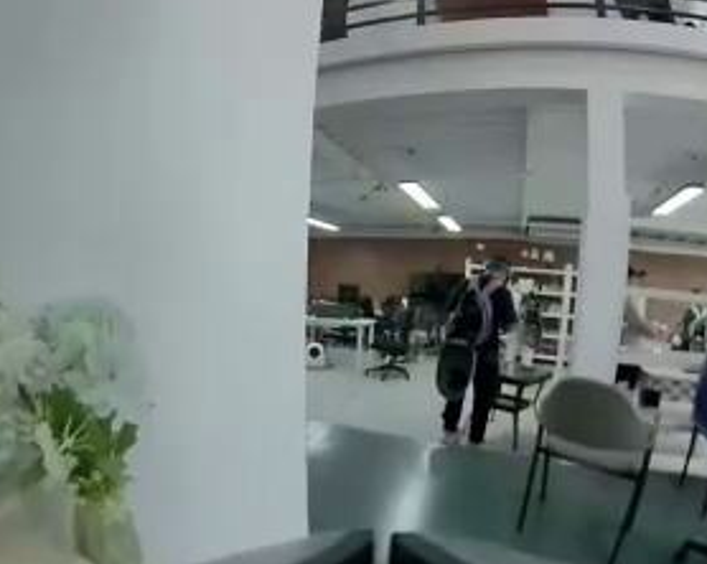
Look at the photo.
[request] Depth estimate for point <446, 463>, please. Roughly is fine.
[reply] 228 cm
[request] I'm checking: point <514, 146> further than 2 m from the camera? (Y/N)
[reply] Y
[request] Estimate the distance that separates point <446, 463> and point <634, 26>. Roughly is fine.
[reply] 313 cm
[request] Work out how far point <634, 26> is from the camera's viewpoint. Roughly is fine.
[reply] 193 cm
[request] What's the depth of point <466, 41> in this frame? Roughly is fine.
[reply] 230 cm
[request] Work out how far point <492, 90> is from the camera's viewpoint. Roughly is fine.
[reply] 234 cm
